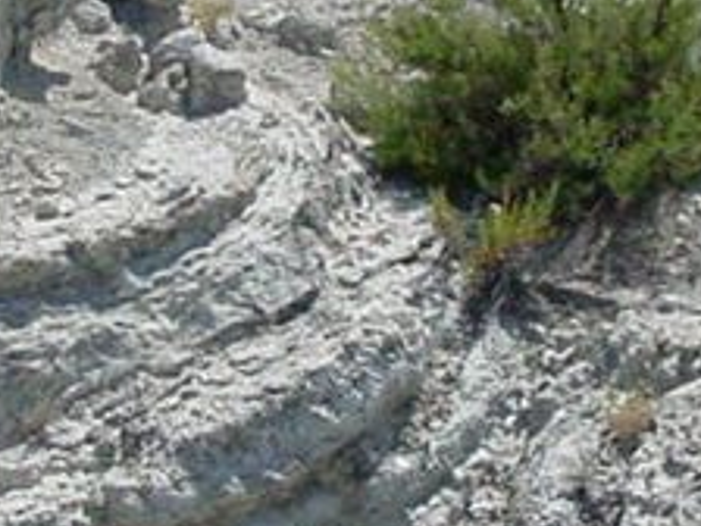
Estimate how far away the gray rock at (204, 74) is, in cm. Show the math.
Edge pixels: (149, 74), (247, 74)
Physical size ~ 30.1 cm
Size in pixels = 247 - 149 = 98 px
Focal length ~ 2330 px
Distance = focal length * physical size / size in pixels = 2330 * 30.1 / 98 = 715.6 cm
